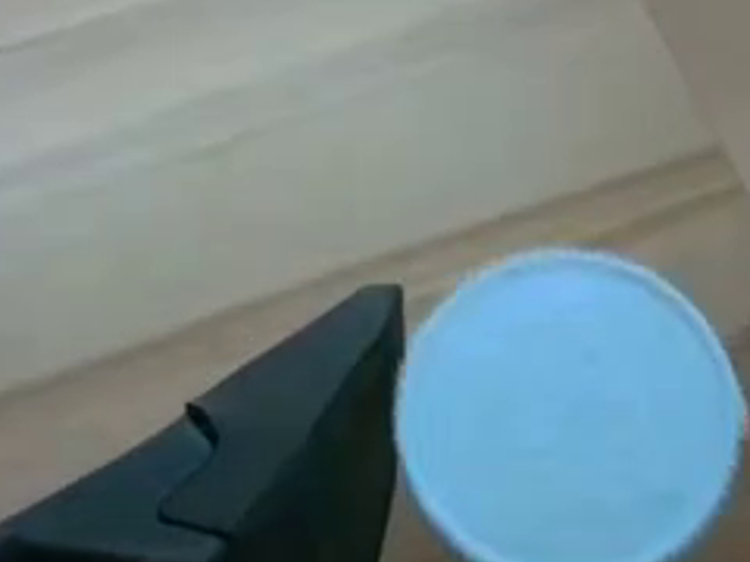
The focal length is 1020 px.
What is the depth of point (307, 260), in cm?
14.9
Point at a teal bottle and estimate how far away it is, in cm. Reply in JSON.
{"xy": [570, 432], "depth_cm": 7.3}
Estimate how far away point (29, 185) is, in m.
0.159
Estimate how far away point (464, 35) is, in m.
0.168
